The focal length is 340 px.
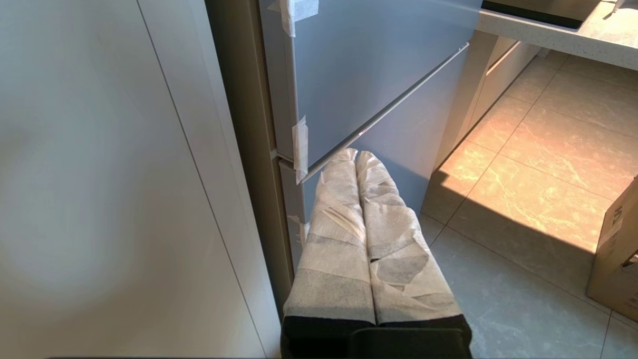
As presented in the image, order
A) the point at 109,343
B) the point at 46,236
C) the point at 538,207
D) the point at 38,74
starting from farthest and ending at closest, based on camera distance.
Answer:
the point at 538,207
the point at 109,343
the point at 46,236
the point at 38,74

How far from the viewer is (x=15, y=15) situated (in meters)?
0.245

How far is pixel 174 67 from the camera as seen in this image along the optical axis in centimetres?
34.2

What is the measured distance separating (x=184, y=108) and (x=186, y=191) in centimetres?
11.1

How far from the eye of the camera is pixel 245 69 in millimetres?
406

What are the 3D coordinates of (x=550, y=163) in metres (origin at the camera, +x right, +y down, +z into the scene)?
(1.119, -0.080, 1.627)

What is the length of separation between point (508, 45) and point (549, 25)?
35.14 inches

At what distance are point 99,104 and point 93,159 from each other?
0.059m

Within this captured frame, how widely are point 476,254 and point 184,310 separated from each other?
3.615 feet

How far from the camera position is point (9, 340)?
379 mm

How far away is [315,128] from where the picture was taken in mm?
448

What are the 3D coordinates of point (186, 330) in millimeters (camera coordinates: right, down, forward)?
(-233, 265, 601)

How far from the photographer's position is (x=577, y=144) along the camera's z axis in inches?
67.32

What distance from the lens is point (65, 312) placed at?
415 mm

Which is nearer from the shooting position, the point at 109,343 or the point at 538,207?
the point at 109,343

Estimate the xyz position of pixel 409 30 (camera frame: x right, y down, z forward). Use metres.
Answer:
(0.140, -0.232, 0.529)

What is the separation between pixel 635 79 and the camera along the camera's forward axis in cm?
210.7

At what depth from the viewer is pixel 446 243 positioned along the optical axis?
1.330 meters

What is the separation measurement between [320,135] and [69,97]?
0.277m

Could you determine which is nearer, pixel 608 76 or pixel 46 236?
pixel 46 236

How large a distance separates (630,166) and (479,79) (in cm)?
93.6

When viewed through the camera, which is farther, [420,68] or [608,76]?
[608,76]

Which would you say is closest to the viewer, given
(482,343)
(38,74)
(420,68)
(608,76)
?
(38,74)
